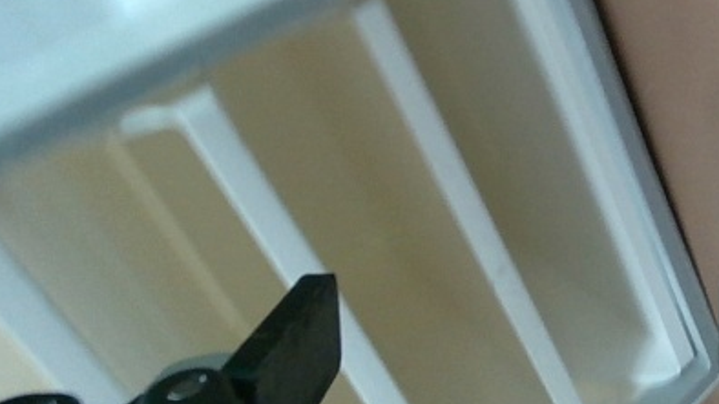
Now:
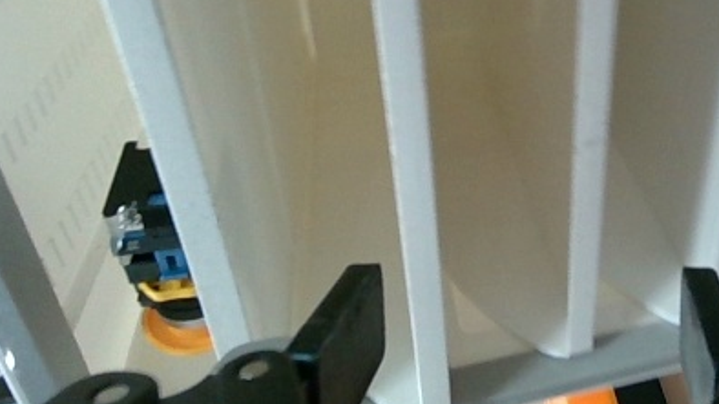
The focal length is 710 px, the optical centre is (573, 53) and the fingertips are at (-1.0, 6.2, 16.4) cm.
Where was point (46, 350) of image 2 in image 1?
out of view
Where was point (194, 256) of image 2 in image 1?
out of view
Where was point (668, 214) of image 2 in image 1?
[611, 295]
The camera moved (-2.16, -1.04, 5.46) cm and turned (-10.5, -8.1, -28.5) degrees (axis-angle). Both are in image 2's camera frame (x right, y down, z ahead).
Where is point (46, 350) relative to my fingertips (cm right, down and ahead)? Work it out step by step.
In image 1: out of view, so can't triangulate
Estimated depth ≈ 23.6 cm
Right of the camera ≈ -17.7 cm
Down from the camera ≈ 10.0 cm
Offset = (right, down, depth) - fingertips = (-17.7, 10.0, 23.6) - (-1.0, 6.2, 16.4) = (-16.7, 3.8, 7.2) cm
Would the fingertips close on that exact spot? no
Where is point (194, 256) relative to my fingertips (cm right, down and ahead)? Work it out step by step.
In image 1: out of view, so can't triangulate
Estimated depth ≈ 21.7 cm
Right of the camera ≈ -11.7 cm
Down from the camera ≈ 6.3 cm
Offset = (right, down, depth) - fingertips = (-11.7, 6.3, 21.7) - (-1.0, 6.2, 16.4) = (-10.7, 0.1, 5.3) cm
Would the fingertips close on that exact spot? no
